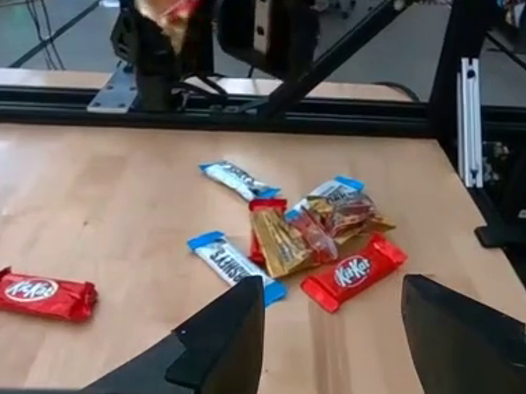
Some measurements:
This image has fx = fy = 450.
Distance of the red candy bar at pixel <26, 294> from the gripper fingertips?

about 0.295 m

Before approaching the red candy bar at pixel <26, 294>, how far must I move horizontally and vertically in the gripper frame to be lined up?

0.203 m to the left, 0.102 m down

